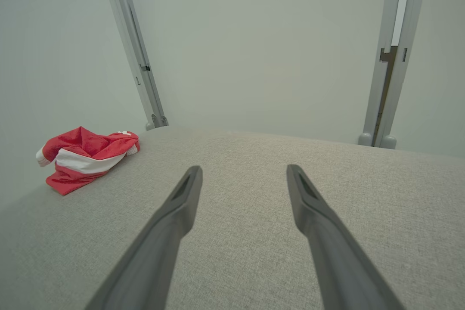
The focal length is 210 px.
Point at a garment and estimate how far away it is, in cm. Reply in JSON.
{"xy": [84, 152], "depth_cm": 37.9}
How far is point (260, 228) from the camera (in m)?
0.249
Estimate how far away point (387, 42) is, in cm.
58.4
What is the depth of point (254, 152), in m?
0.409
